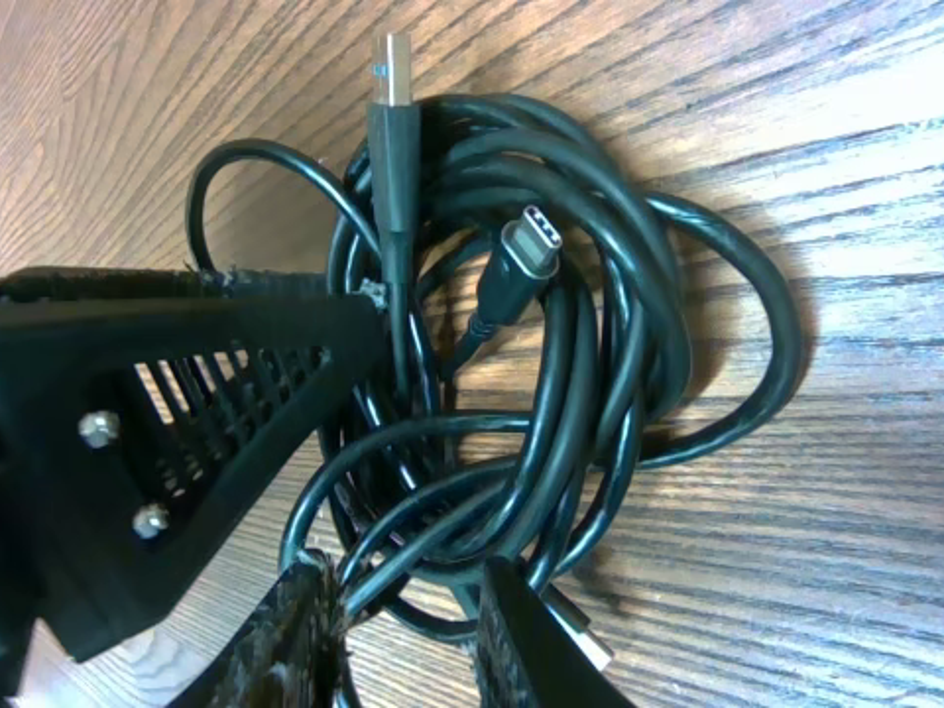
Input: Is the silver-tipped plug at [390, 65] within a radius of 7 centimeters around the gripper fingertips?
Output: no
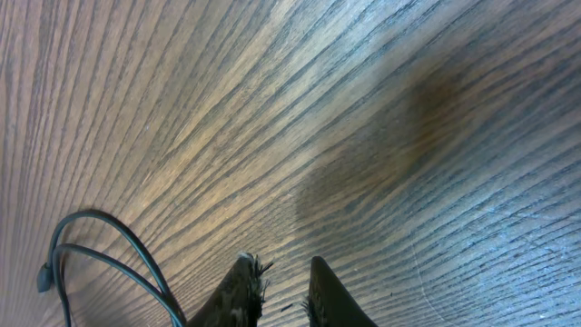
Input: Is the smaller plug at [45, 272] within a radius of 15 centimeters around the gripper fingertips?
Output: no
